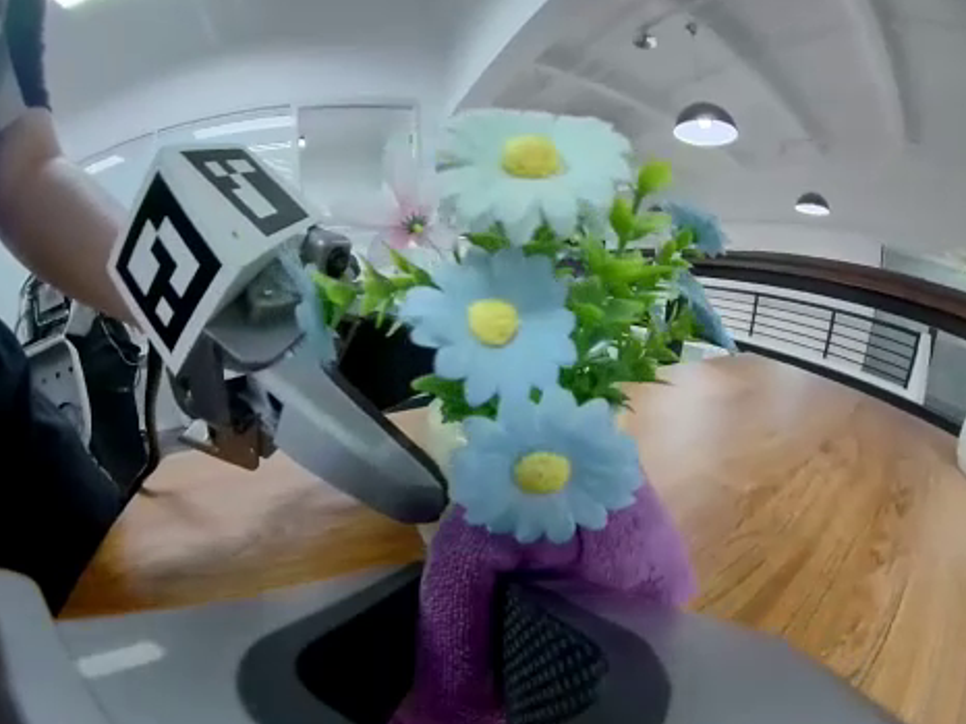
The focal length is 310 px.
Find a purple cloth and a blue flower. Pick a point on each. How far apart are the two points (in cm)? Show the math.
Purple cloth: at (481, 662), depth ≈ 8.3 cm
Blue flower: at (542, 469), depth ≈ 9.3 cm
Difference in the image plane ≈ 6.4 cm
Depth difference = 9.3 − 8.3 = 1.0 cm
Total distance = √(difference in the image plane² + depth difference²) = √(6.4² + 1.0²) = 6.5 cm
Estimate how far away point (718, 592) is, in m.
0.12
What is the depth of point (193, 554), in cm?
15.4
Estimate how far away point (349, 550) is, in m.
0.17
